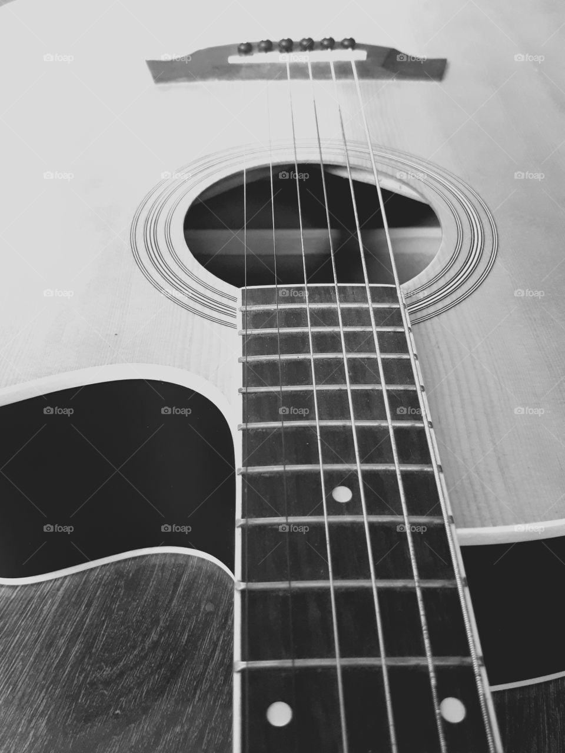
1. Camera-to-fret wire at (357,661) range? (in centimeters)
19.0
2. How far into the scene is pixel (281,496), counting from the camera? (in centimeters)
22.6
3. Would you say pixel (312,453) is behind pixel (306,634), depth-wise, from the camera's view? Write 1 for yes and 0 for no.
1
4. Is the gap between the camera and pixel (549,524) smaller than 30 cm? Write 1 for yes and 0 for no.
1
5. what's the real distance pixel (312,453) to the fret wire at (357,661)
(in centimeters)
6.5
6. What is the direct line distance between pixel (549,524) and pixel (306,634)? (in centimeters)
8.1
